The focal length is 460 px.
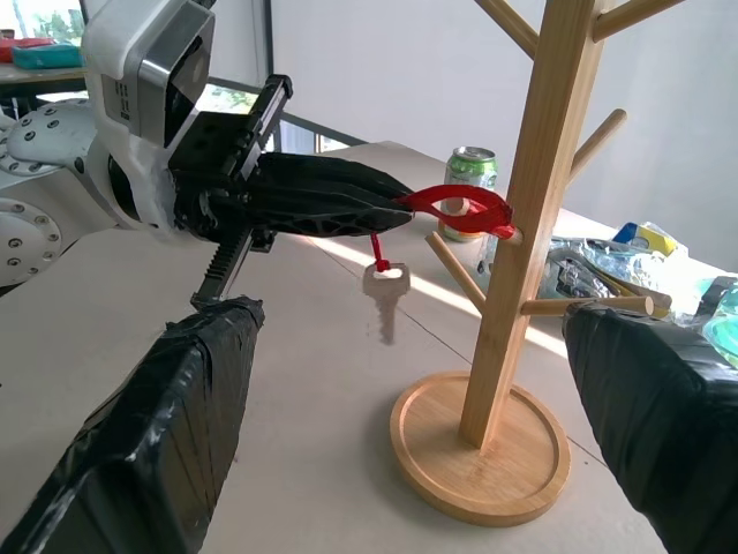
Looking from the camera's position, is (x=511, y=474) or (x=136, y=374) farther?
(x=511, y=474)

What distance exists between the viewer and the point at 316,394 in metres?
0.355

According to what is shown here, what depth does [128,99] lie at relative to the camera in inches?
6.04

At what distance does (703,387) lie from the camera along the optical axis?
62 millimetres

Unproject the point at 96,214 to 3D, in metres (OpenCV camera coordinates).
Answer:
(-0.137, -0.033, 0.232)

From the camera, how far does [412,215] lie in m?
0.200

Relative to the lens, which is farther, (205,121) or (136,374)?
(205,121)

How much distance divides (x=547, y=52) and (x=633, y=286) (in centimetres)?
35.0

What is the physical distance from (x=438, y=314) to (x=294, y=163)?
0.902 feet

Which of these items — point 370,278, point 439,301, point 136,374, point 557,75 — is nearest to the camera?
point 136,374

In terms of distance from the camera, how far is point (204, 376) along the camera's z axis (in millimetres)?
71

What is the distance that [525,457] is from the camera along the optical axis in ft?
0.960

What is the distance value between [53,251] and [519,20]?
249 millimetres

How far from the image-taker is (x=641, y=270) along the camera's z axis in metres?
0.461

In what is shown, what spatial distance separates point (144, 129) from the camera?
163 mm

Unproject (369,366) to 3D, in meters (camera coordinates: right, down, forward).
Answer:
(0.006, 0.074, 0.382)

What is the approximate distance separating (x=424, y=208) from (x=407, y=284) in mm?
62

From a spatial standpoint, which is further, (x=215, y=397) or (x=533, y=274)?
(x=533, y=274)

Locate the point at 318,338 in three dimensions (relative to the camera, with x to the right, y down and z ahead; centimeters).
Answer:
(-3.9, 5.5, 41.0)

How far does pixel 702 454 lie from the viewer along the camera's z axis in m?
0.060

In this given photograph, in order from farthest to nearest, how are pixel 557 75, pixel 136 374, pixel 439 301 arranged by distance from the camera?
pixel 439 301 → pixel 557 75 → pixel 136 374

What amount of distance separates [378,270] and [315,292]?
251mm

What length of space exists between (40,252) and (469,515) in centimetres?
27.6
